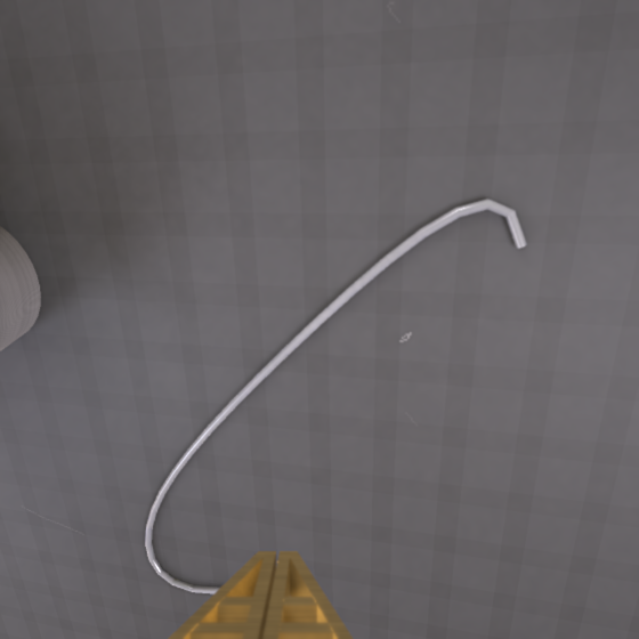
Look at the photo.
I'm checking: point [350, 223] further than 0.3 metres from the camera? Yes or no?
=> No.
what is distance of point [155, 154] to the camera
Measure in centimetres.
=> 17.7 centimetres.
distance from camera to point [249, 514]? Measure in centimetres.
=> 23.1 centimetres.
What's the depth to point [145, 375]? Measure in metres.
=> 0.215 metres.
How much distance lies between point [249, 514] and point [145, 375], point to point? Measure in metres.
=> 0.085 metres.
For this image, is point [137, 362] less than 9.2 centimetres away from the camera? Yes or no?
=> No.
